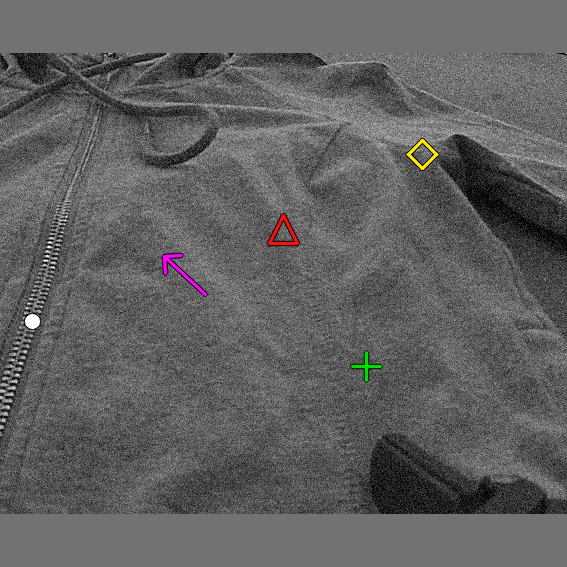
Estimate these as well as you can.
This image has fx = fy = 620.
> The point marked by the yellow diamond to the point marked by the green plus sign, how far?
13.6 centimetres.
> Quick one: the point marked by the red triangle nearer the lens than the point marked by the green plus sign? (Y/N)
N.
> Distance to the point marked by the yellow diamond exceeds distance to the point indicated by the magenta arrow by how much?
6.9 centimetres.
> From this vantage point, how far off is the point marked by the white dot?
18.4 centimetres.
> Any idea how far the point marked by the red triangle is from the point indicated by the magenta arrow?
4.8 centimetres.
